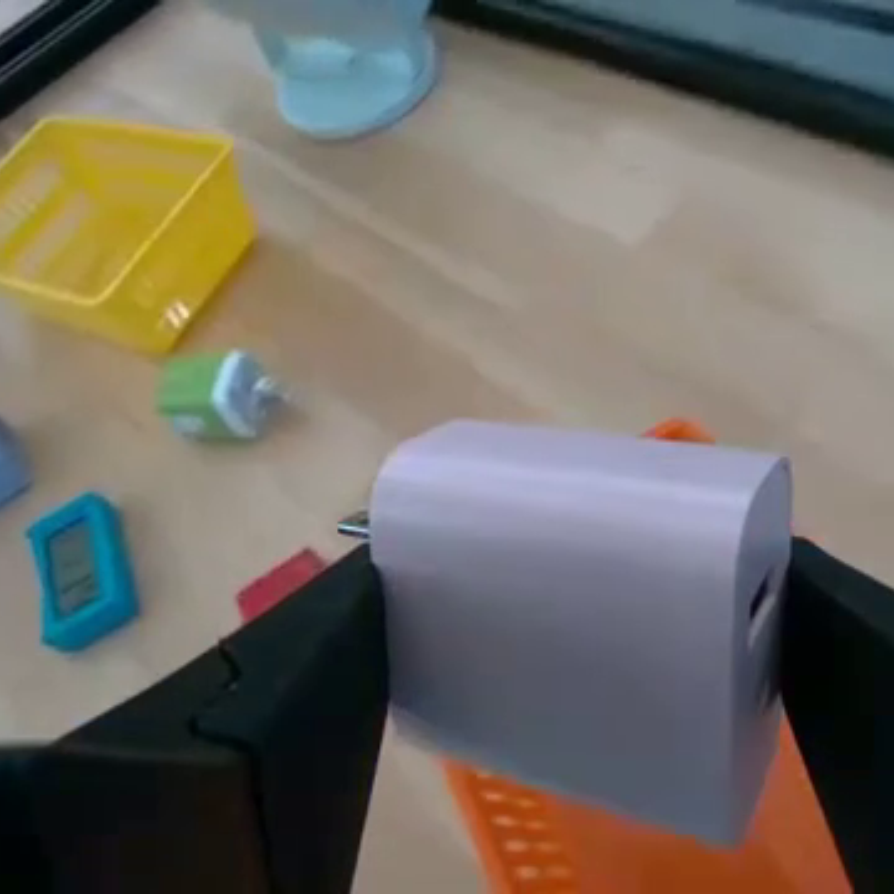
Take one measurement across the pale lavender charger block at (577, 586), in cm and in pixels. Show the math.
Physical size: about 4.2 cm
Edges: (558, 792), (592, 434)
Apparent size = sqrt((592 - 558)^2 + (792 - 434)^2) = 360 px
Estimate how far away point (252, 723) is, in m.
0.061
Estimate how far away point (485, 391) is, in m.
0.351
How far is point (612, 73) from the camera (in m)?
0.448
